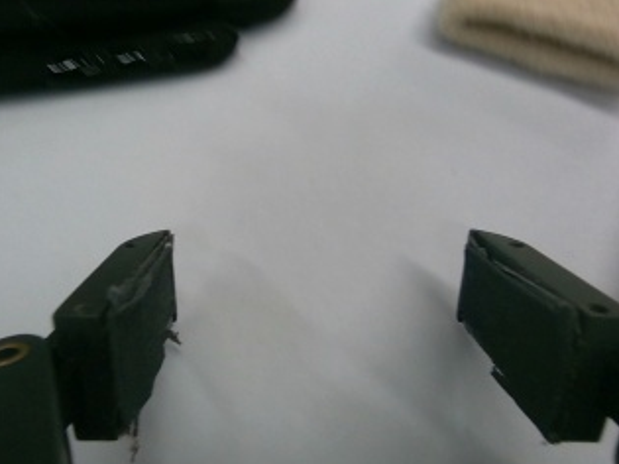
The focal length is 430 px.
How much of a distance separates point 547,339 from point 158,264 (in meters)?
0.070

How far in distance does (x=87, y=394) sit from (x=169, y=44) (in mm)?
124

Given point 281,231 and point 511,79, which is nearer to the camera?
point 281,231

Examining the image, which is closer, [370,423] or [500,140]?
[370,423]

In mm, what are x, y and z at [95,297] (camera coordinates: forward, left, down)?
(65, 34, 10)

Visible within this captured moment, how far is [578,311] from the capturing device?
0.066 meters

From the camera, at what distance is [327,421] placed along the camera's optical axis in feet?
0.330

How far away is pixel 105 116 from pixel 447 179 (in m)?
0.114

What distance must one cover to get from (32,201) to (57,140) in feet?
0.077

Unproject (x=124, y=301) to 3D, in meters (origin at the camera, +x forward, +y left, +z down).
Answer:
(0.068, 0.030, 0.011)

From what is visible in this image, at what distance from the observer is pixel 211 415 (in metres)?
0.100

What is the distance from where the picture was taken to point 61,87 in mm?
145

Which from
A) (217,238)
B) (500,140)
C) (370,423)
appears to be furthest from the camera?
(500,140)

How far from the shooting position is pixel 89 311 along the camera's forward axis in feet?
0.201

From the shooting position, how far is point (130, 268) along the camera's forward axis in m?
0.076

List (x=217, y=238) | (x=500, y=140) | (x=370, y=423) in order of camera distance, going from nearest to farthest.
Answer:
1. (x=370, y=423)
2. (x=217, y=238)
3. (x=500, y=140)

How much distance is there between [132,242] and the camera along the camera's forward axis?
3.42 inches

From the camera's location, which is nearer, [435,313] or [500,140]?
[435,313]

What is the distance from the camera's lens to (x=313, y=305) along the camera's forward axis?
0.113 m

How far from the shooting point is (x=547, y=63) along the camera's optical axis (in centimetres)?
15.0

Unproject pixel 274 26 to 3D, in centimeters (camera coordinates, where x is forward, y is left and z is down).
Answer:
(16.4, 1.4, -7.9)

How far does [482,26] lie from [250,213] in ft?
0.343

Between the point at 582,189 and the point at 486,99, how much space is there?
42mm
